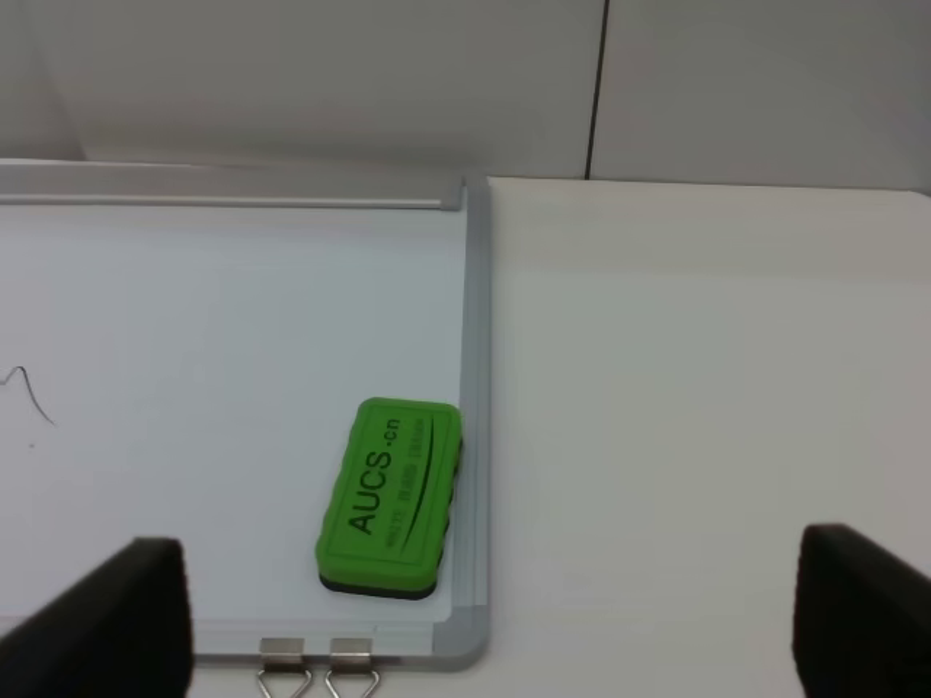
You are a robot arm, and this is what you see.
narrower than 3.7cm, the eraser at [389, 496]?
no

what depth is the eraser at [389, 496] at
Somewhere near 43.9cm.

